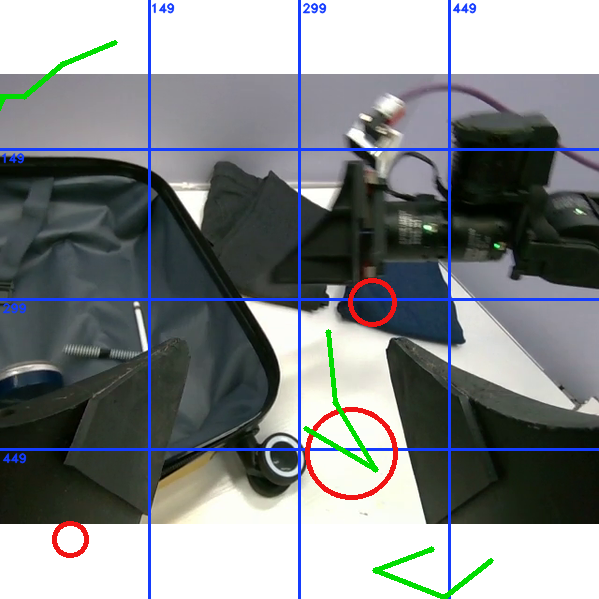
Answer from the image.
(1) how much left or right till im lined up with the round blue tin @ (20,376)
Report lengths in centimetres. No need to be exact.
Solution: left by 28
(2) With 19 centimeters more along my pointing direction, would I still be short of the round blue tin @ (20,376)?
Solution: no
